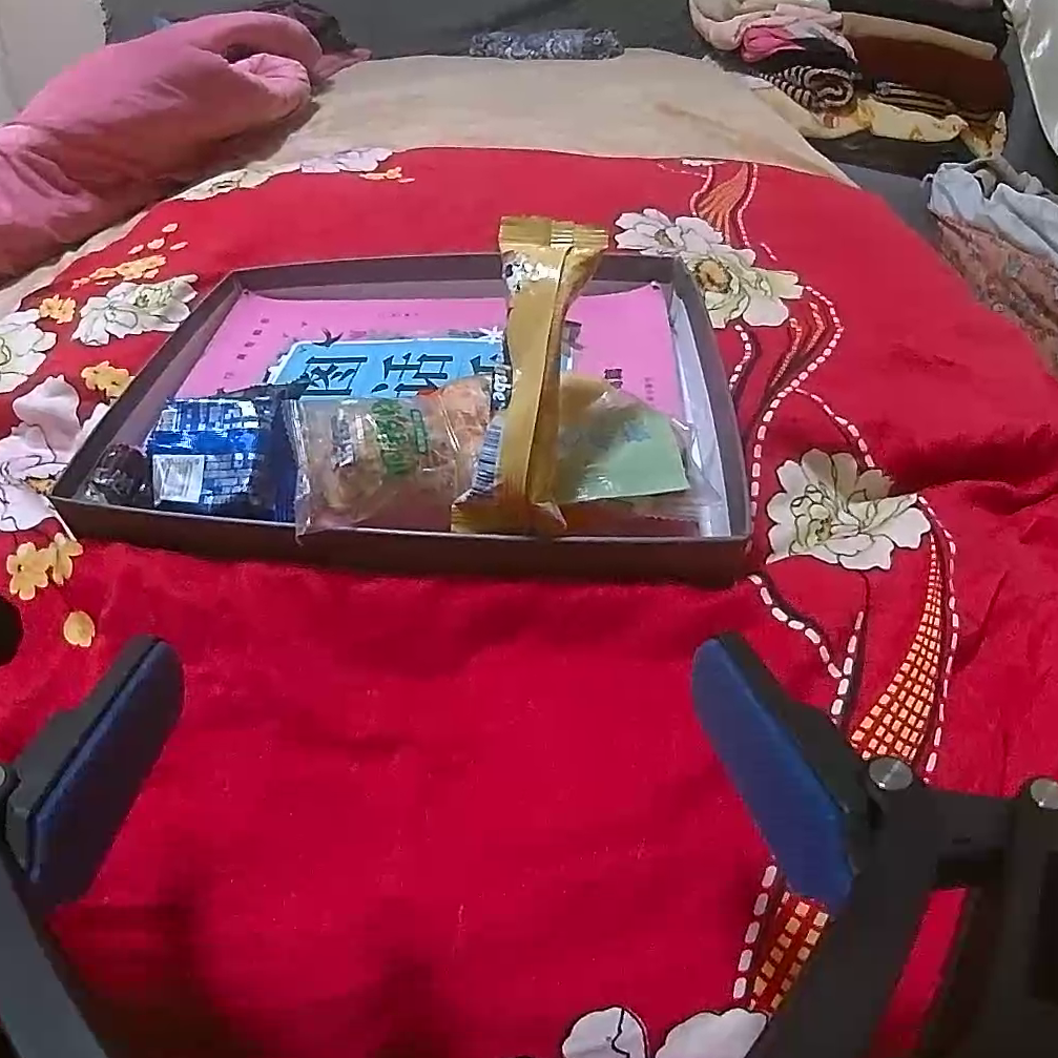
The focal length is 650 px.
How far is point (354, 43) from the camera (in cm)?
178.2
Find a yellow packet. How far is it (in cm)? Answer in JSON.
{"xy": [551, 258], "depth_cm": 21.3}
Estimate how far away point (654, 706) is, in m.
0.191
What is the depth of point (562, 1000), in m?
0.129
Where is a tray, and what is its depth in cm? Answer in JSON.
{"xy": [713, 557], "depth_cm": 20.8}
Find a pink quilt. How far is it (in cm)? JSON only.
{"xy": [101, 144], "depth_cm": 68.6}
